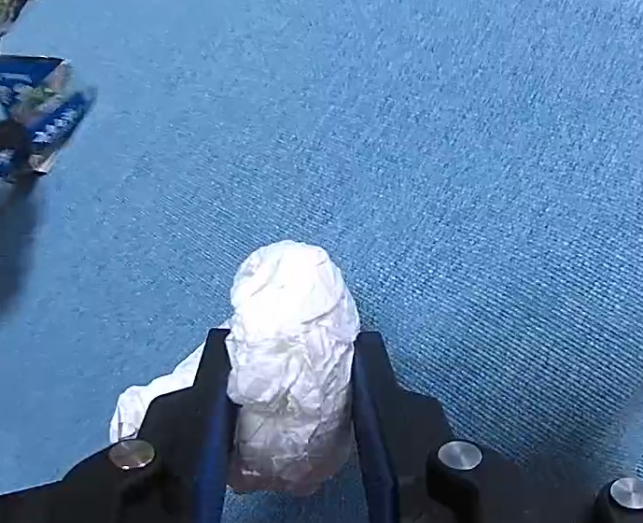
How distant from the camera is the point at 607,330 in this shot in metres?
0.143

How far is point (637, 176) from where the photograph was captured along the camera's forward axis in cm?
15.2

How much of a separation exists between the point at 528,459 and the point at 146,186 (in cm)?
21.0

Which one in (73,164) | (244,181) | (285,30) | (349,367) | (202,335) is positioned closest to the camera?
(349,367)

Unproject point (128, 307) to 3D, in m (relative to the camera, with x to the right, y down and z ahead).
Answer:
(-0.084, 0.021, 0.240)

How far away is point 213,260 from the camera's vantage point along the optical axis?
0.739 feet

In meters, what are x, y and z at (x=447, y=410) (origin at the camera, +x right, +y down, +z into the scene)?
(0.036, 0.043, 0.158)

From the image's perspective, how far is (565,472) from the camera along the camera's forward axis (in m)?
0.143

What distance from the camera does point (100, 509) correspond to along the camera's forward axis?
0.069 meters

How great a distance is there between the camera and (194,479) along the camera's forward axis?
8.1 centimetres

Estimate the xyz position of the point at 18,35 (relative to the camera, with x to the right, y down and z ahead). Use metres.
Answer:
(-0.313, -0.227, 0.498)

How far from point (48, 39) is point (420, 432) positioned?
0.487 m

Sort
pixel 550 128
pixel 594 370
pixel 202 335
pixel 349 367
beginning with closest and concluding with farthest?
pixel 349 367 < pixel 594 370 < pixel 550 128 < pixel 202 335

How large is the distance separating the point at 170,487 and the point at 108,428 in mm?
157

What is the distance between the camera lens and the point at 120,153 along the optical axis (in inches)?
11.49

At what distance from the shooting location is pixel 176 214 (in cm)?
24.9

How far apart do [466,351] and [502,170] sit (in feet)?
0.198

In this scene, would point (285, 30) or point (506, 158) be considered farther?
point (285, 30)

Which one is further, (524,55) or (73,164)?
(73,164)

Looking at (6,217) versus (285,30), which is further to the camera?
(6,217)

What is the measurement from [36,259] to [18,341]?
1.94 inches

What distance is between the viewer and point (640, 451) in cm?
15.3

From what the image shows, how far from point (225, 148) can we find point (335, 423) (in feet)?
0.550
